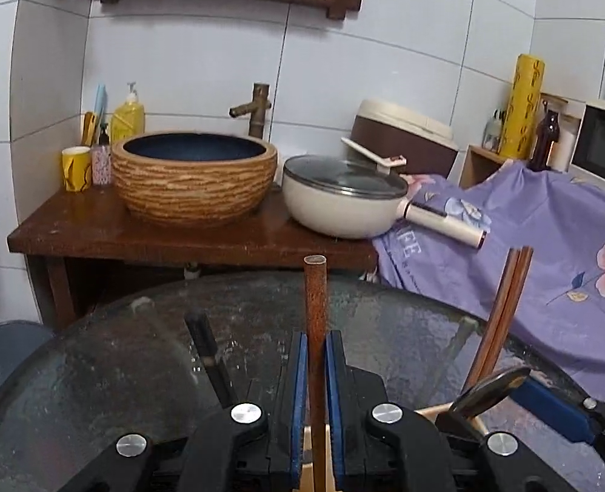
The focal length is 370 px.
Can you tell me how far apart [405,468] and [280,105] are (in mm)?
1088

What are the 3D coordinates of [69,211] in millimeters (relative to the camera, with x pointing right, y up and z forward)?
(-547, 80, 746)

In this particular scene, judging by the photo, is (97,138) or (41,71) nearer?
(41,71)

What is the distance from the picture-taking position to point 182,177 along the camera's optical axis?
656 millimetres

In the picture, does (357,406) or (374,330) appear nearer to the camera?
(357,406)

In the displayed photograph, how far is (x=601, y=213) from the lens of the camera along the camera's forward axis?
2.225 feet

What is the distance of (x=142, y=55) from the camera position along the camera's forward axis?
89.9cm

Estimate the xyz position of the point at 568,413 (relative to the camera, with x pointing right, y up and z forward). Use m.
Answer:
(0.124, -0.079, 0.128)

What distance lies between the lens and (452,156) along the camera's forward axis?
38.22 inches

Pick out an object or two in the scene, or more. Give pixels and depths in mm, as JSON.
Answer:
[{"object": "cream pot", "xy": [347, 201], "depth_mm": 721}, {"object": "purple flowered cloth", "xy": [592, 273], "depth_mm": 649}, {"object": "upright brown wooden handle", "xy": [316, 305], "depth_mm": 117}, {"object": "woven basin", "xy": [195, 176], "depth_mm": 662}]

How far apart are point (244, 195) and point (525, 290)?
0.625 m

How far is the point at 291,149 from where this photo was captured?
111.0cm

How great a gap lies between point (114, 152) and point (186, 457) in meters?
0.765

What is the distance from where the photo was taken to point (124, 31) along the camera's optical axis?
0.856 meters

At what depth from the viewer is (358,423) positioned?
79 mm

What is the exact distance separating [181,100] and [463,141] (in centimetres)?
94.4

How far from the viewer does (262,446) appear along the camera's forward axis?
0.246 ft

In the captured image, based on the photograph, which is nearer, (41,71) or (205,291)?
(205,291)
